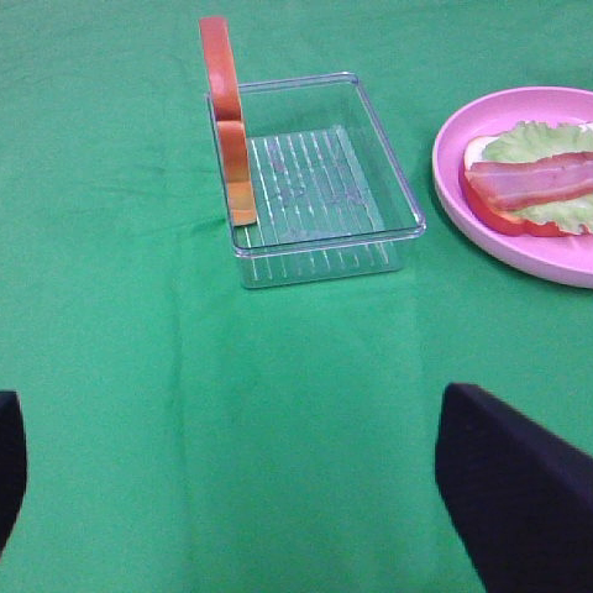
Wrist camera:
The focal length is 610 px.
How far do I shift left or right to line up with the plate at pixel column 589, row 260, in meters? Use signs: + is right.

0.263

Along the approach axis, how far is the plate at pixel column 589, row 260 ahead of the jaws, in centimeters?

31.0

